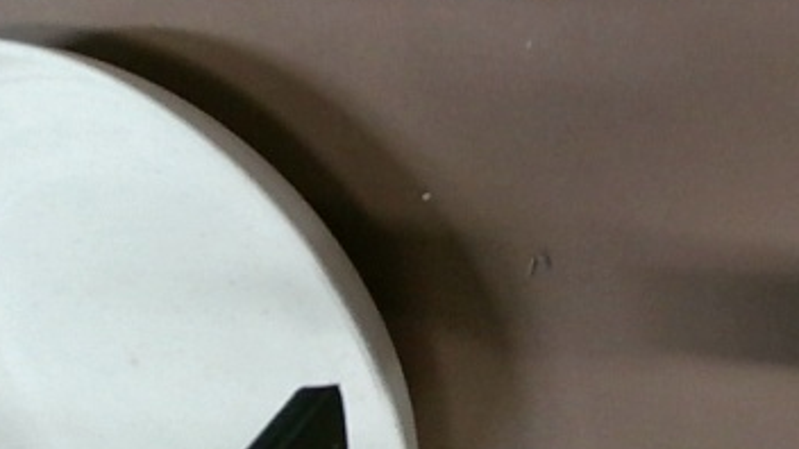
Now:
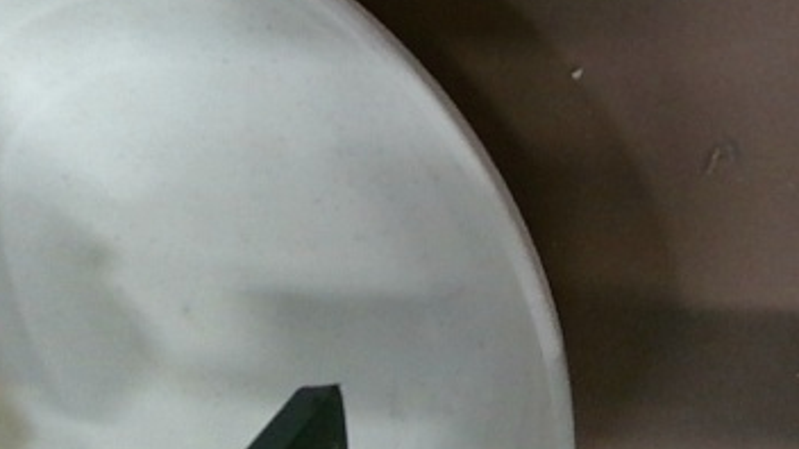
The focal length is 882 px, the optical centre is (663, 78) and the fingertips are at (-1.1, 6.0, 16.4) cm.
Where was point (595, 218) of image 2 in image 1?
[444, 305]
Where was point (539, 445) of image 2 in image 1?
out of view
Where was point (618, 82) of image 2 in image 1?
[459, 204]
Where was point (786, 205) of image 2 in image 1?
[587, 300]
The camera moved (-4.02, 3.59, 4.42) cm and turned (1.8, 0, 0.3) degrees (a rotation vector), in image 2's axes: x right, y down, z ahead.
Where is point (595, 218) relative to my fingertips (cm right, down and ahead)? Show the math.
In image 1: (444, 305)
Lens distortion: small
Corrected for the turn = (444, 305) rotated by (-1.8, 0, -0.3) degrees = (443, 336)
Parallax in x = 443 - 595 = -152 px
Pixels from centre = 443 - 663 = -220 px
Depth = (focal length · move right - pixels from centre · move ahead) / parallax = (882 · (-4.02) - (-220) · 4.42) / (-152) = (-3545.64 - (-972.4)) / (-152) = -2573.24 / (-152) = 16.9 cm
Right of the camera = (x - centre x) · depth / focal length = (595 - 663) · 16.9 / 882 = -1.3 cm
Down from the camera = (y - centre y) · depth / focal length = (218 - 78) · 16.9 / 882 = 2.7 cm
Offset = (right, down, depth) - fingertips = (-1.3, 2.7, 16.9) - (-1.1, 6.0, 16.4) = (-0.2, -3.3, 0.5) cm
Between the fingers? no
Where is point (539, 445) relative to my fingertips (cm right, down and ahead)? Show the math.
In image 1: out of view, so can't triangulate
Estimated depth ≈ 16.4 cm
Right of the camera = (x - centre x) · depth / focal length = (539 - 663) · 16.4 / 882 = -2.3 cm
Down from the camera = (y - centre y) · depth / focal length = (445 - 78) · 16.4 / 882 = 6.8 cm
Offset = (right, down, depth) - fingertips = (-2.3, 6.8, 16.4) - (-1.1, 6.0, 16.4) = (-1.2, 0.8, 0.0) cm
Between the fingers? yes
